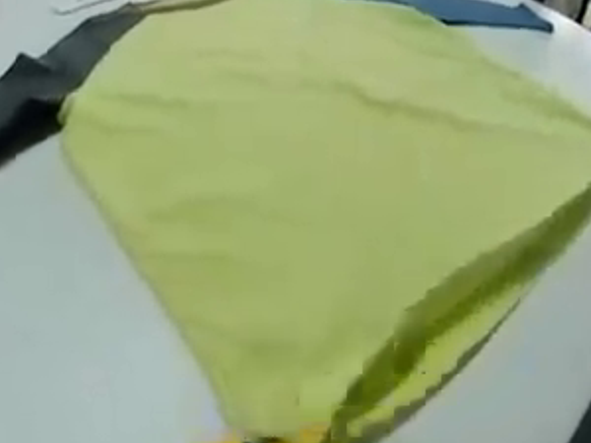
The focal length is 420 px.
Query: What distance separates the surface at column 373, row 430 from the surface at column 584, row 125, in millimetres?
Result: 323 mm.
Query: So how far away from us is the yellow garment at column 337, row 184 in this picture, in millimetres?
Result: 207 mm.
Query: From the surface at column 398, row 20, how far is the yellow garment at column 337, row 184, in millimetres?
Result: 265 mm.
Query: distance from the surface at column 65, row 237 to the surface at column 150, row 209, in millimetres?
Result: 44 mm.
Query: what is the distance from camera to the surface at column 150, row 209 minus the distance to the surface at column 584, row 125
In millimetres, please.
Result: -105 mm.
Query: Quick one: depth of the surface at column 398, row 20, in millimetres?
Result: 377 mm.
